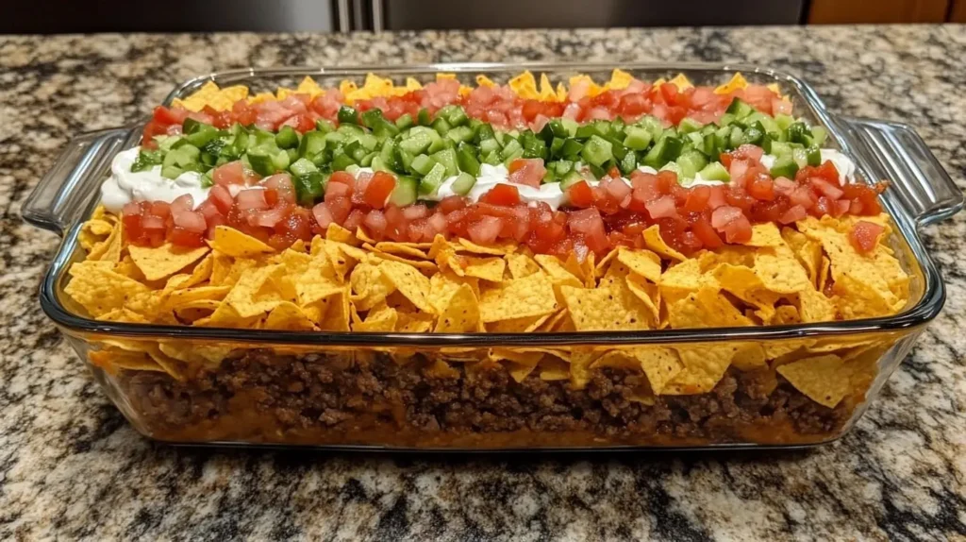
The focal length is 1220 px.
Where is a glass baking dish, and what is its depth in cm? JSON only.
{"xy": [456, 368], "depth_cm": 46.4}
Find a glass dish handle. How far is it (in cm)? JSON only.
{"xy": [74, 178], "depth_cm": 55.0}
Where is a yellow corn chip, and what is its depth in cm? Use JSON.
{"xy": [605, 308], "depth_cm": 47.1}
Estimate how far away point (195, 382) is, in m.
0.474
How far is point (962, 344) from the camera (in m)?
0.543
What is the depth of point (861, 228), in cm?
50.2
